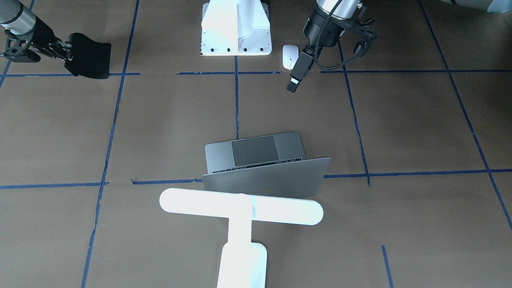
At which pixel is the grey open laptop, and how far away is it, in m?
(280, 167), 0.641 m
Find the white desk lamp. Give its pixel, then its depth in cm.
(243, 265), 41.7 cm
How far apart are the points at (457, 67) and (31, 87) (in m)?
1.540
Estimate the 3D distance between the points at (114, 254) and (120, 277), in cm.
5.9
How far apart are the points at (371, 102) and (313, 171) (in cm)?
44.6
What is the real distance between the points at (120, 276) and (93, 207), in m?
0.207
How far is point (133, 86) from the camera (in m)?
0.959
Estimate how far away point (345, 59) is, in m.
1.048
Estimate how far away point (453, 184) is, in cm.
85.6
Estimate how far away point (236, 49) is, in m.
1.004
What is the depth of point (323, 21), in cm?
51.8
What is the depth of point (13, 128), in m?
0.868
